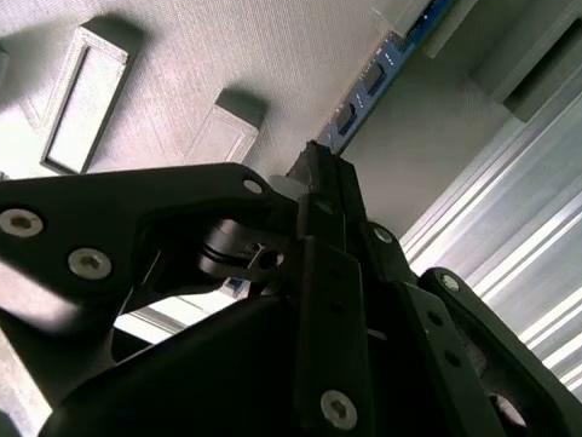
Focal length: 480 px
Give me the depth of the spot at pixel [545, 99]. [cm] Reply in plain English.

The spot at pixel [545, 99] is at a depth of 13.7 centimeters.

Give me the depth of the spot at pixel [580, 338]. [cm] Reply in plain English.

The spot at pixel [580, 338] is at a depth of 22.9 centimeters.

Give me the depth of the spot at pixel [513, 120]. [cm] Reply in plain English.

The spot at pixel [513, 120] is at a depth of 17.0 centimeters.

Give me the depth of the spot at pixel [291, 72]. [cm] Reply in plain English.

The spot at pixel [291, 72] is at a depth of 16.1 centimeters.

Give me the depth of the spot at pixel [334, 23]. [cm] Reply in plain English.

The spot at pixel [334, 23] is at a depth of 15.2 centimeters.

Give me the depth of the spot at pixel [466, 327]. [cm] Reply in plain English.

The spot at pixel [466, 327] is at a depth of 11.0 centimeters.

